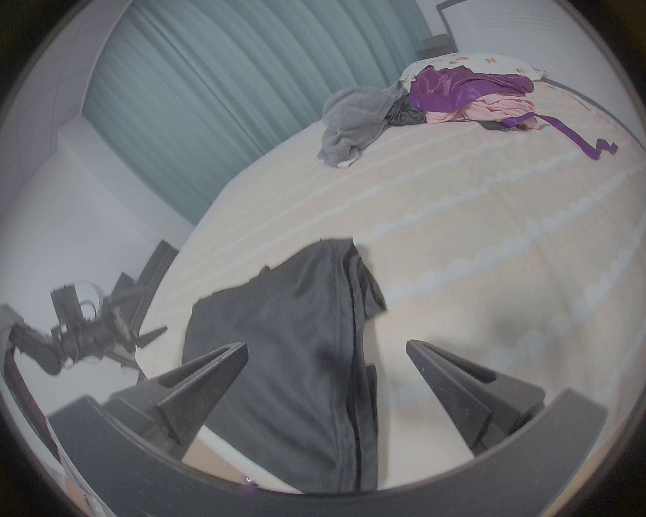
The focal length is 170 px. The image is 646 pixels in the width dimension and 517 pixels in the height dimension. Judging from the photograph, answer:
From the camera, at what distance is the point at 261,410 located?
12.4 centimetres

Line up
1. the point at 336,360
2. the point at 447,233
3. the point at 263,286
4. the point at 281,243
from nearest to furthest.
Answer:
the point at 336,360, the point at 447,233, the point at 263,286, the point at 281,243

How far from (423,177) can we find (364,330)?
0.673ft

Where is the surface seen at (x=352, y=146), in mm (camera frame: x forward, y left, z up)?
(319, -60, 229)

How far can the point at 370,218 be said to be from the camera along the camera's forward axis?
0.691 feet

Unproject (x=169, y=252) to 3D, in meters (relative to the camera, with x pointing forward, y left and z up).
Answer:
(1.845, 2.038, 0.077)

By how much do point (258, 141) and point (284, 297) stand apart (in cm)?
169.9

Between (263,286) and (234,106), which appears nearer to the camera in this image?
(263,286)

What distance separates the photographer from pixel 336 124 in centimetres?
30.7

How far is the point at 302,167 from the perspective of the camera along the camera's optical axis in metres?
0.46

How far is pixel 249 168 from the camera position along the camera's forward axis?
3.810 ft

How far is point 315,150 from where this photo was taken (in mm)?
506

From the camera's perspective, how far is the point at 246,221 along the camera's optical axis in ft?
1.47

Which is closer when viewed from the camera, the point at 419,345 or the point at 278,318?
the point at 419,345

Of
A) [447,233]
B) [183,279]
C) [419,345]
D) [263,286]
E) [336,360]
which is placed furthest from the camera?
[183,279]

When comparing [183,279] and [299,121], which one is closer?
[183,279]

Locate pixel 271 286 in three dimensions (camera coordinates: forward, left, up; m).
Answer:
(0.199, 0.060, -0.033)

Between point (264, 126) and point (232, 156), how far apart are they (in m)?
0.47

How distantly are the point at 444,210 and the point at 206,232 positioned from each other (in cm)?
83.2

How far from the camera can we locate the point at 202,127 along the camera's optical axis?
118.2 cm

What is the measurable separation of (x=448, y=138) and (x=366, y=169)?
15.8 centimetres

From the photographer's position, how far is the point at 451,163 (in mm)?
188

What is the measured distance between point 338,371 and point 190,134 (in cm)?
213.2
